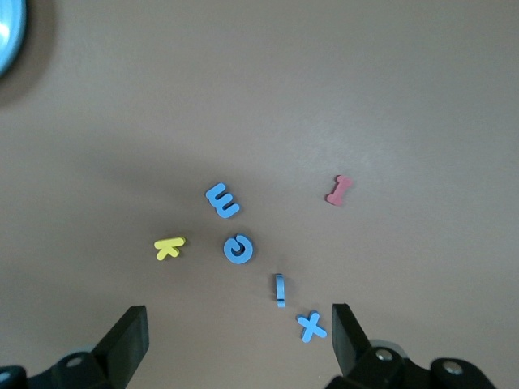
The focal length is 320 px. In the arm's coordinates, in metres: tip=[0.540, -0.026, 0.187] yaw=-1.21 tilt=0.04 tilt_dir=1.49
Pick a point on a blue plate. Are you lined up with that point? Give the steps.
Blue plate: at (13, 40)
Spot straight below the gripper: (256, 231)
Offset right in the image ~ -0.248 m
Offset up in the image ~ 0.208 m
Image right, in the arm's axes = (cos(yaw), sin(yaw)) = (cos(-1.21), sin(-1.21)) = (0.353, -0.936)
Image up, in the arm's axes = (-sin(yaw), cos(yaw)) = (0.936, 0.353)
Move = offset right * image right + offset up * image up = -0.248 * (0.353, -0.936) + 0.208 * (0.936, 0.353) = (0.107, 0.306) m
New position = tip + move = (0.540, -0.026) + (0.107, 0.306) = (0.647, 0.280) m
Distance to move = sqrt(0.107**2 + 0.306**2) = 0.324 m
Lined up (within 0.02 m)? 0.324 >= 0.02, so no
